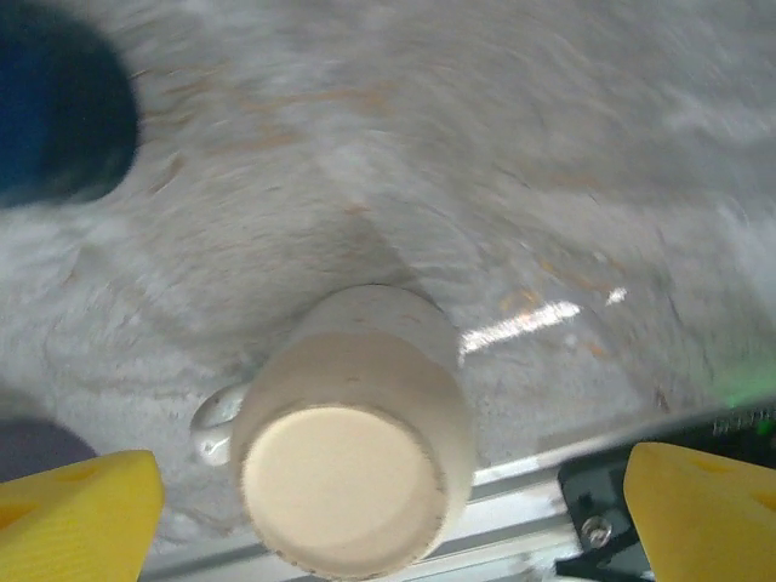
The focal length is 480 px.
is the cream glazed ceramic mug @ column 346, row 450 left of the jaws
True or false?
true
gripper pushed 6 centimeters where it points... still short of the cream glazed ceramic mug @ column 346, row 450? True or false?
false
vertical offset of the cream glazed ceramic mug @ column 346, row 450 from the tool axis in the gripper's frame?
1.3 inches down
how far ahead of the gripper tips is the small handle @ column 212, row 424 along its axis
approx. 3.5 inches
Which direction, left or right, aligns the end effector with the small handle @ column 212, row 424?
left
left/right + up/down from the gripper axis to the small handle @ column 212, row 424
3.0 inches left, 2.6 inches down
